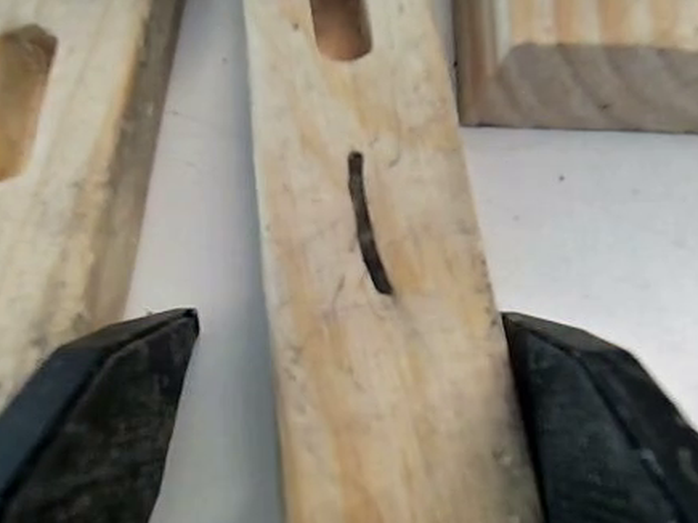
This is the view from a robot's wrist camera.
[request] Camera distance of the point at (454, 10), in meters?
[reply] 0.128 meters
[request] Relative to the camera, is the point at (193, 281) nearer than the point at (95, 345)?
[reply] no
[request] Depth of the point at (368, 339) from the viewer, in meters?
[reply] 0.082 meters
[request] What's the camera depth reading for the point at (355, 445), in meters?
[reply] 0.077 meters
